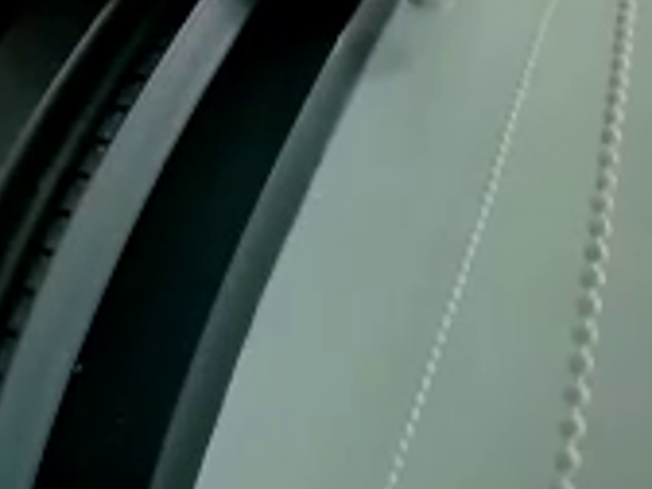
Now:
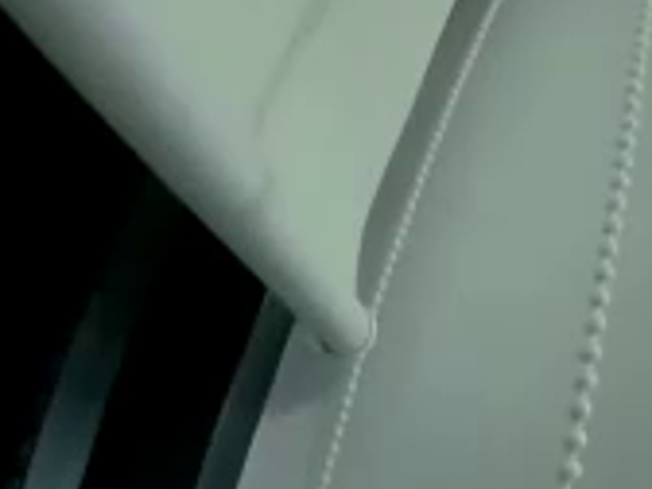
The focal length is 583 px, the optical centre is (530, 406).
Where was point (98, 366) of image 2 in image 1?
[38, 392]
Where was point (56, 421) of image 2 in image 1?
out of view
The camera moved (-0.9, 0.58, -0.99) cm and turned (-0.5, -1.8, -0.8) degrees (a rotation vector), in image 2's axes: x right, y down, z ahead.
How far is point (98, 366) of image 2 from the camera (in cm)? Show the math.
Same point in image 1: (38, 392)
Lens distortion: too large to triangulate
Depth ≈ 18.2 cm
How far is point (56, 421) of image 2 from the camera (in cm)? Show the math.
Same point in image 1: out of view, so can't triangulate
Depth ≈ 16.7 cm
